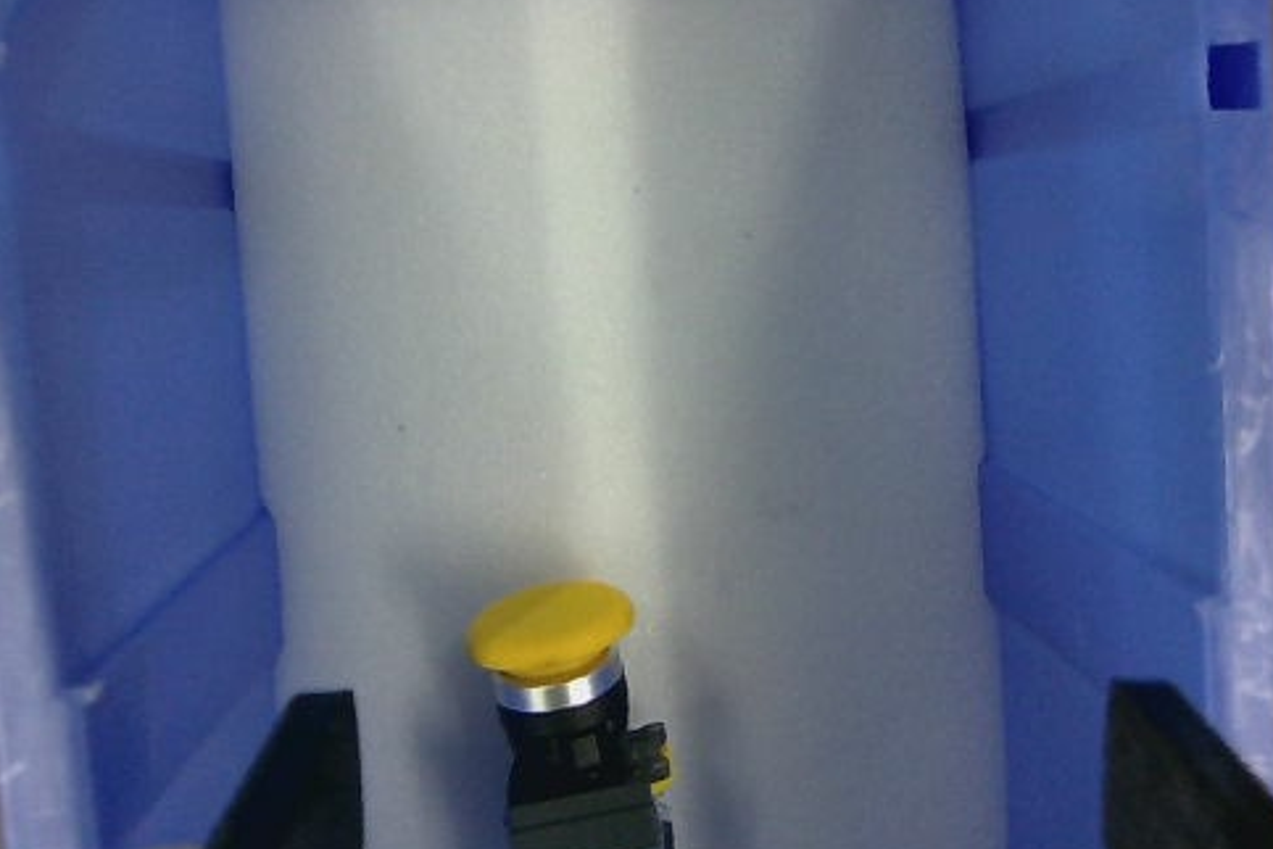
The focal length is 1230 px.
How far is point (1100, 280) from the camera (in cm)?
23.0
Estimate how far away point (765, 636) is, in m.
0.29
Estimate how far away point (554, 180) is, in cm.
28.9
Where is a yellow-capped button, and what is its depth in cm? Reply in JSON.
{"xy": [538, 636], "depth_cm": 27.1}
